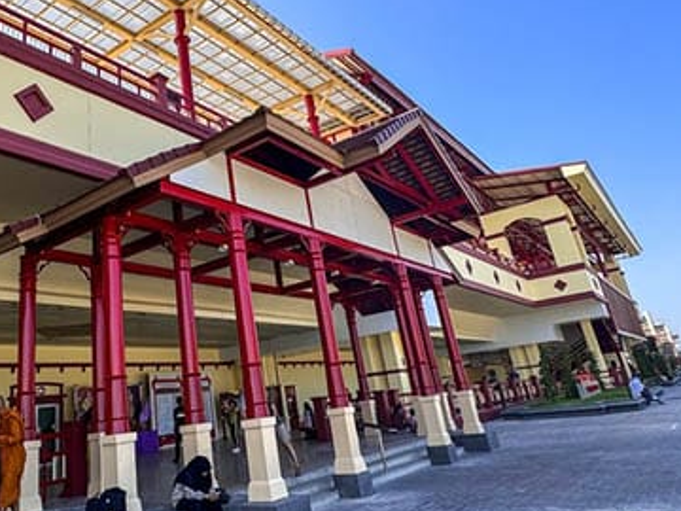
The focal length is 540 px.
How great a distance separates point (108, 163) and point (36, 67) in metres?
1.65

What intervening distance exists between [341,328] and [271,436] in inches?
510

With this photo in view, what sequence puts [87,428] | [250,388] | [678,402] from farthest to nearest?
[678,402]
[87,428]
[250,388]

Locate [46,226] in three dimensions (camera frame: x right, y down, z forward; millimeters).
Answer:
(-4064, -398, 6761)

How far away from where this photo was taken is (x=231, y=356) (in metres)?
19.9

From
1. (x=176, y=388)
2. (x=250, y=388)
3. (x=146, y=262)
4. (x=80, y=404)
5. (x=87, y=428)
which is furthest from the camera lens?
(x=176, y=388)

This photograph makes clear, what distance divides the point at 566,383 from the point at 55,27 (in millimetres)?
21647

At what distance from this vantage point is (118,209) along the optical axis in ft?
23.2

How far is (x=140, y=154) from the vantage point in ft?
26.6

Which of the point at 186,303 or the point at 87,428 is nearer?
the point at 186,303

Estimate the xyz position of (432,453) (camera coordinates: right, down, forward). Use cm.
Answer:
(174, 416, 1254)

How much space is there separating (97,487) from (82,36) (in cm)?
965

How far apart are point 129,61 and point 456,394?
11691 millimetres

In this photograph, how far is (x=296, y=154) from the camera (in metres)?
8.82

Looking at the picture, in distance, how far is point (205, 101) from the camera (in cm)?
1455

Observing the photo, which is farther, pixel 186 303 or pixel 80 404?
pixel 80 404

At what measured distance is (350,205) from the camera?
1182 centimetres

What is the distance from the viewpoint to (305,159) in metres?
9.44

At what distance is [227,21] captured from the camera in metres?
11.5

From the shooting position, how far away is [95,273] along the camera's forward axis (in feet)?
27.5

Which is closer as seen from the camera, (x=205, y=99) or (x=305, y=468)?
(x=305, y=468)

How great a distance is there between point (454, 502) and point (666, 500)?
2.41 meters

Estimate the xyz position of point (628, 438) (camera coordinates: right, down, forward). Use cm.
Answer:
(576, 377, 1337)
